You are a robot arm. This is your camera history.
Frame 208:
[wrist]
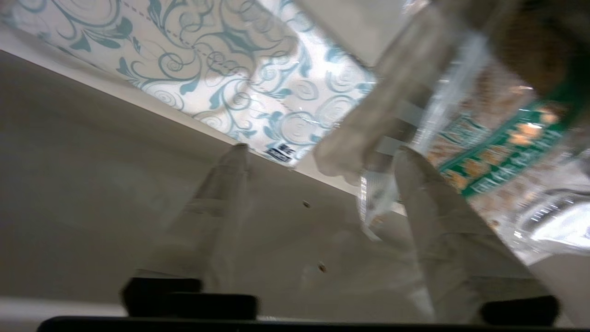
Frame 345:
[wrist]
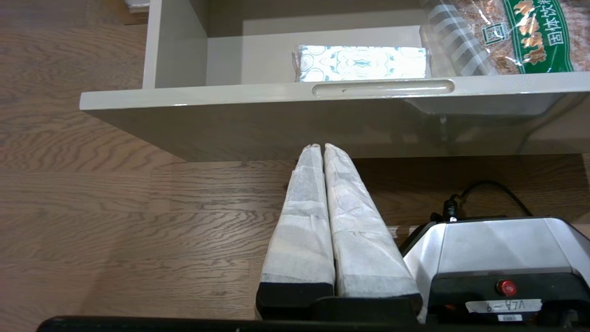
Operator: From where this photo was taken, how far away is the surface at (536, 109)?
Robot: 28.9 centimeters
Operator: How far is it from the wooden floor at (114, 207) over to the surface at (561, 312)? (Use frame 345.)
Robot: 108.8 centimeters
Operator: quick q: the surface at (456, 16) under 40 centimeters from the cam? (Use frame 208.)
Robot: Yes
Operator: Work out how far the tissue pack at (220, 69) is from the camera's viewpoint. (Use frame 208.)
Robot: 19.2 centimeters
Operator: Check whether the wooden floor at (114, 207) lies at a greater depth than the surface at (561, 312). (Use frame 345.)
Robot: Yes
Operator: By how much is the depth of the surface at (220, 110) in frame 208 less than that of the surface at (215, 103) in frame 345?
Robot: 7.3 centimeters
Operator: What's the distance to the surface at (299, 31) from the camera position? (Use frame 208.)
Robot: 19.6 centimeters
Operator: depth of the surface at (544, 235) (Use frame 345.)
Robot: 56.0 centimeters
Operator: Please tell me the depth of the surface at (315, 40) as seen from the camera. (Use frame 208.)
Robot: 20.2 centimeters
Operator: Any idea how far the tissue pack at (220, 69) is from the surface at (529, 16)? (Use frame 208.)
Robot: 22.9 centimeters
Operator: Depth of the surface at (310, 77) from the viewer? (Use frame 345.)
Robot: 46.0 centimeters
